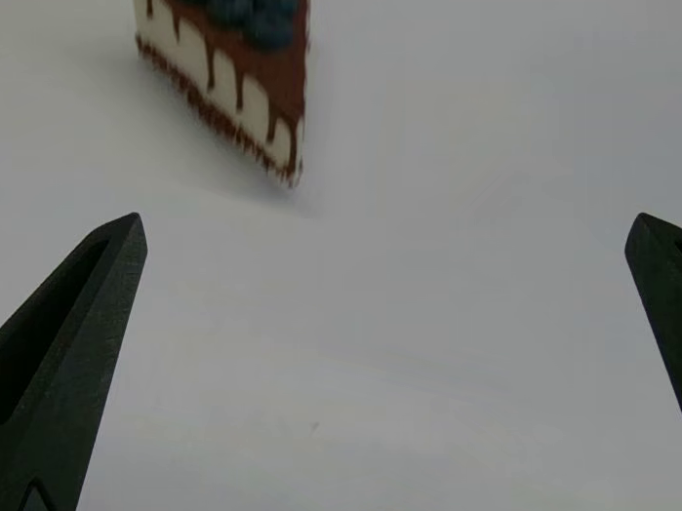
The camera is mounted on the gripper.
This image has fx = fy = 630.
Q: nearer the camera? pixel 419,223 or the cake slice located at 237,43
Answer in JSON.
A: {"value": "cake slice located at 237,43"}
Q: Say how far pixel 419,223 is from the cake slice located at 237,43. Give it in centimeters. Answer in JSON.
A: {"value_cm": 9.5}
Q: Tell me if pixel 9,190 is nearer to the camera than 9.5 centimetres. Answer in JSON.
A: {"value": false}
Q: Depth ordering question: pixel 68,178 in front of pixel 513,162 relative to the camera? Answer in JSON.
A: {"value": true}
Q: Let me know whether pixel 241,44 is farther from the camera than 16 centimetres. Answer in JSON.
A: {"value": true}
